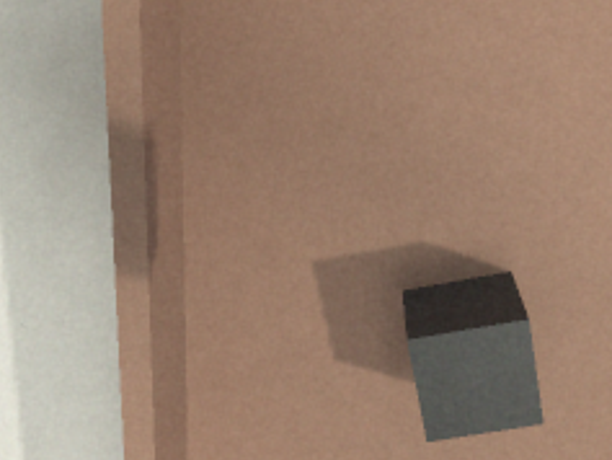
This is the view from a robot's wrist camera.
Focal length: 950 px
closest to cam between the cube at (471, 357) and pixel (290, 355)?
The cube at (471, 357).
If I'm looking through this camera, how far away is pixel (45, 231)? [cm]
About 27.6 cm.
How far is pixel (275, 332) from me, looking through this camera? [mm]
About 280 mm.
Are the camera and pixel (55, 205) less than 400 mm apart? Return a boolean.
True
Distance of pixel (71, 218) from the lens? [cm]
About 27.4 cm.
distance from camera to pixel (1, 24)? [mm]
About 256 mm.
